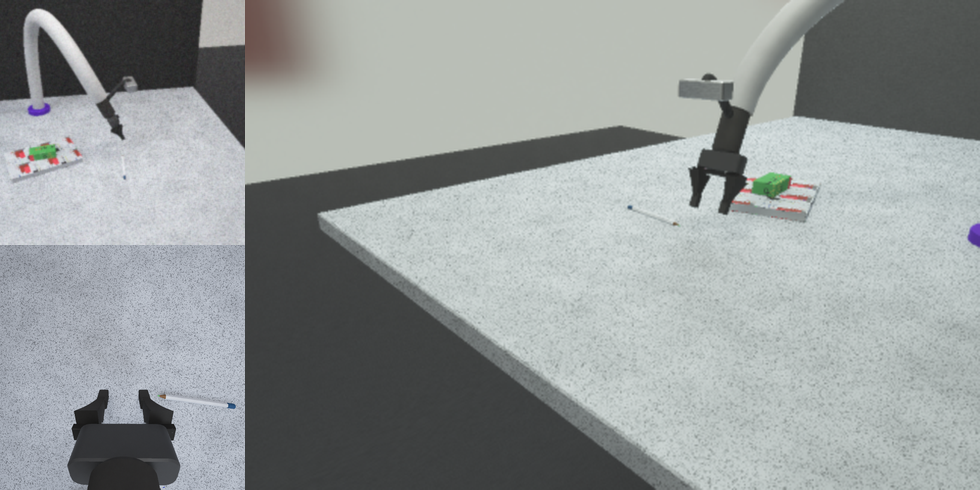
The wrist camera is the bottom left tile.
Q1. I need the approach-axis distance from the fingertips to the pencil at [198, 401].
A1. Close to 2.4 cm.

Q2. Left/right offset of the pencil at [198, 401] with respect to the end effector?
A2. 11.4 cm to the right, roughly.

